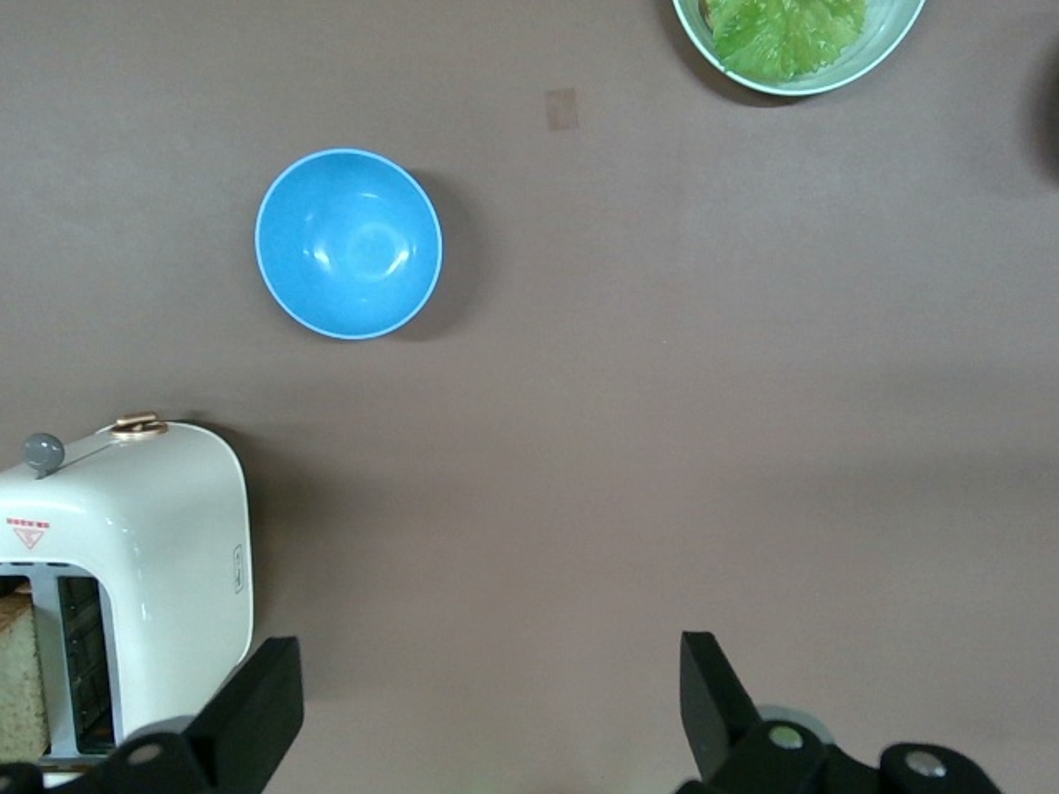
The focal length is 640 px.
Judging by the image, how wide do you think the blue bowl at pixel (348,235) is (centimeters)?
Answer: 13.4 centimeters
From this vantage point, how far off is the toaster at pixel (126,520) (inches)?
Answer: 15.7 inches
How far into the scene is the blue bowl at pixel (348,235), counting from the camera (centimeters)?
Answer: 50.7 centimeters
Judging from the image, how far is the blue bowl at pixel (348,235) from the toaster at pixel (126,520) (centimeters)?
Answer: 25.7 centimeters
